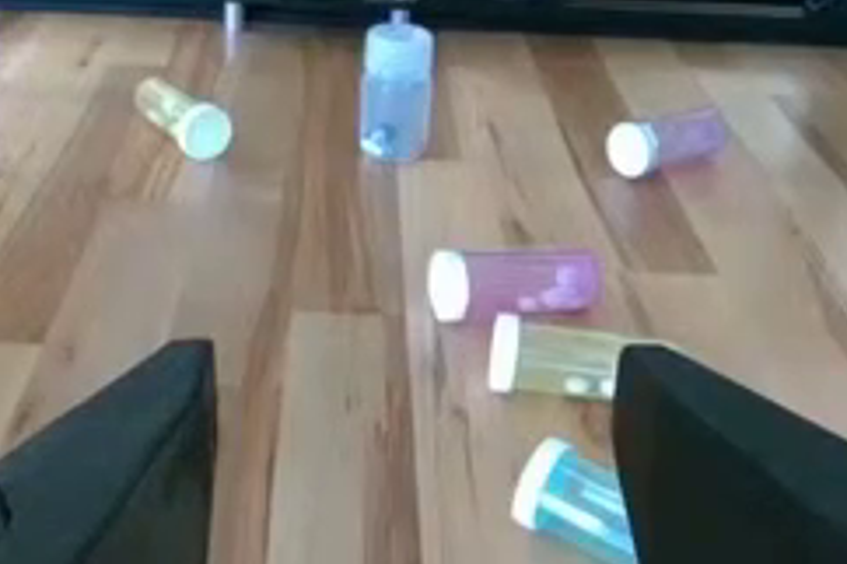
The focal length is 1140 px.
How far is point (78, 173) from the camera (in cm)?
52.9
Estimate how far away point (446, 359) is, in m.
0.403
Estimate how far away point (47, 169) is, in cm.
52.8
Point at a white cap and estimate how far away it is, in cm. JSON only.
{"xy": [554, 450], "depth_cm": 32.6}
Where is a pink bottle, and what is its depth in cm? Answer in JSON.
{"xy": [491, 282], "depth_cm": 42.4}
